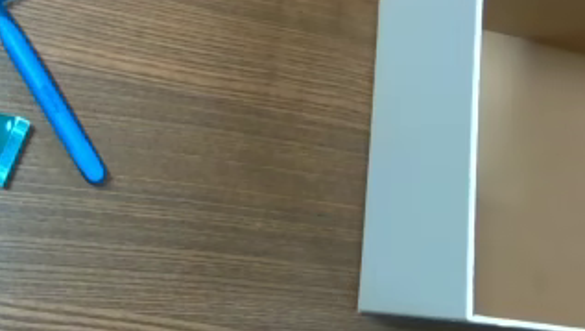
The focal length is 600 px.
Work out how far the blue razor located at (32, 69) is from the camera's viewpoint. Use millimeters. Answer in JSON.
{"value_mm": 282}
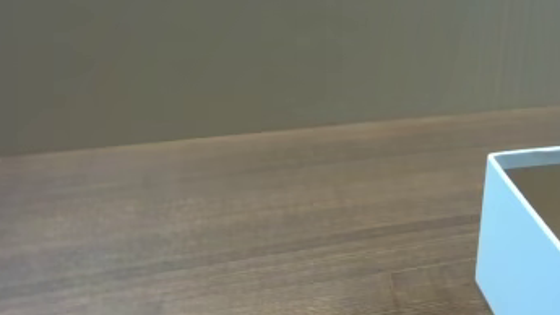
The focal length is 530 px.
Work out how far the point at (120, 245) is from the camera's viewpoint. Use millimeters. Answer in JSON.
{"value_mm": 457}
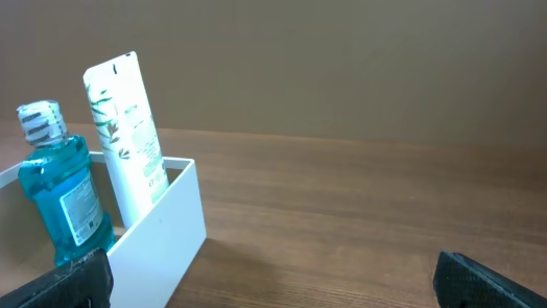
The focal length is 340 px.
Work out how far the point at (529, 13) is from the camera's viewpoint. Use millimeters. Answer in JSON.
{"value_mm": 464}
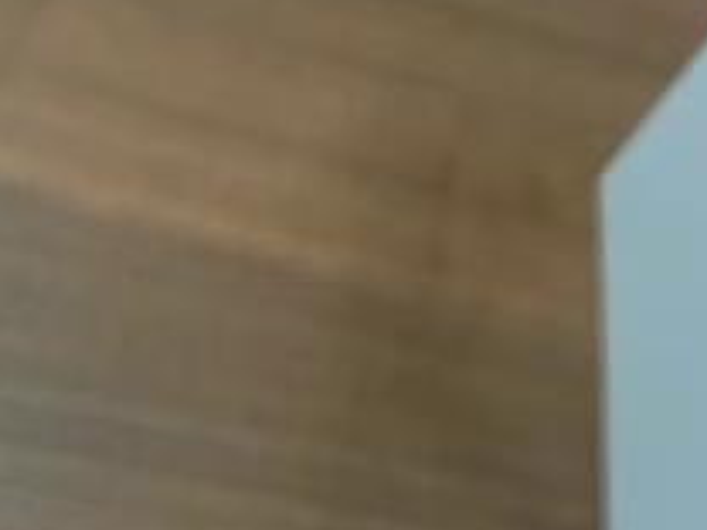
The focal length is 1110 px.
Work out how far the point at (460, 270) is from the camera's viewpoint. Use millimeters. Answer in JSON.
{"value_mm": 392}
